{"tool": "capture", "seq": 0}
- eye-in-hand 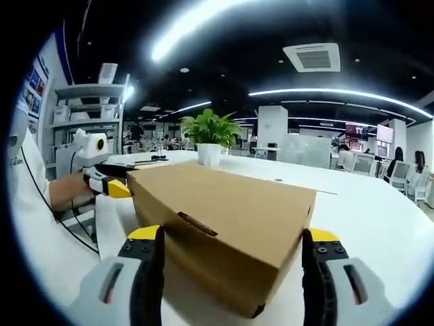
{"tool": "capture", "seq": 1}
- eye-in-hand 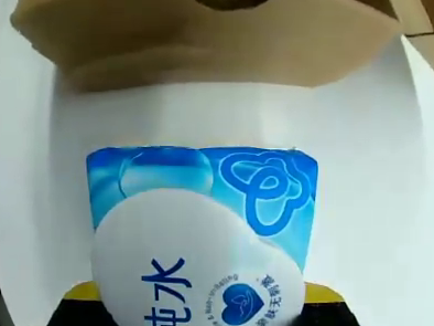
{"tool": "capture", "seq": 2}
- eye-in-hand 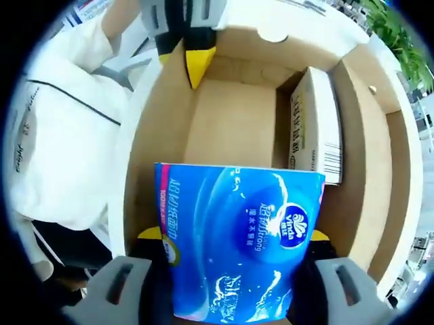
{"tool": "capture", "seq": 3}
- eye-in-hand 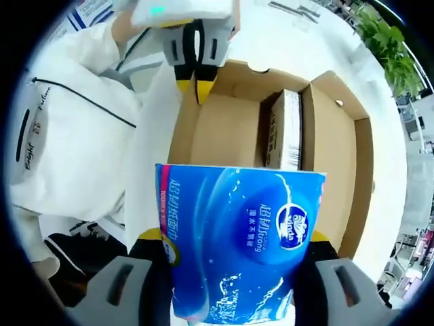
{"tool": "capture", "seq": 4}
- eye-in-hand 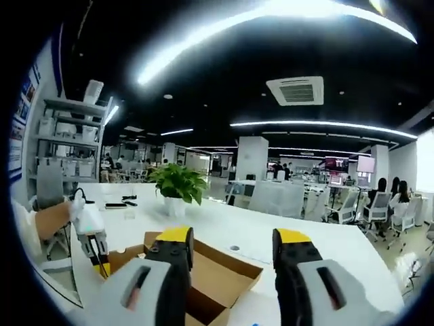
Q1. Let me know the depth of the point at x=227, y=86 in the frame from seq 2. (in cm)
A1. 17 cm

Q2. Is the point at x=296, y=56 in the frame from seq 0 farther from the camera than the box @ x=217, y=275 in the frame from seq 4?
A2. yep

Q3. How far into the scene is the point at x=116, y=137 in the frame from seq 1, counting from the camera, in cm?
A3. 14 cm

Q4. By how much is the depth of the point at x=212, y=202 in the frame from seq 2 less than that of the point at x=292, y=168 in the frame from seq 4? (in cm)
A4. 488 cm

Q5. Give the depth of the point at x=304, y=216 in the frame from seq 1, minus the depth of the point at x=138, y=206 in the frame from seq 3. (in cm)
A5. -13 cm

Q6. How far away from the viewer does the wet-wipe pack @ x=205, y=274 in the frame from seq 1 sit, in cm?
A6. 6 cm

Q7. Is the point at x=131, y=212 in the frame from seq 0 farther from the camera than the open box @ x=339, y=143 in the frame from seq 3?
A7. yep

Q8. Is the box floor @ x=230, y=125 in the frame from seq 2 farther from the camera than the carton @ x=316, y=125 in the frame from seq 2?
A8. yep

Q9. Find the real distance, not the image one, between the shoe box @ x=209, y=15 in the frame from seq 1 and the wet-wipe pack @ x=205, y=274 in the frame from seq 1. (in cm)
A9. 9 cm

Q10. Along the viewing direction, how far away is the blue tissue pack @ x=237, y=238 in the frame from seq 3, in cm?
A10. 6 cm

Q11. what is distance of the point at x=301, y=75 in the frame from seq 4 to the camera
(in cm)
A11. 176 cm

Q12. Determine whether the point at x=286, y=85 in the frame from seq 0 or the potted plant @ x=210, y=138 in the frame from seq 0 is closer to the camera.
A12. the potted plant @ x=210, y=138 in the frame from seq 0

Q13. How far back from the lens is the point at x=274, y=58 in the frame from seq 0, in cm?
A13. 207 cm

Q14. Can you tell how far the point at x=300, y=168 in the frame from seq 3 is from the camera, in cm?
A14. 16 cm

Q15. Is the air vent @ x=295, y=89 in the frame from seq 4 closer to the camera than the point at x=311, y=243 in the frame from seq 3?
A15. nope

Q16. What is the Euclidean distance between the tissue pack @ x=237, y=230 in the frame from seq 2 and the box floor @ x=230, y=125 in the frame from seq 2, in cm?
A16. 13 cm

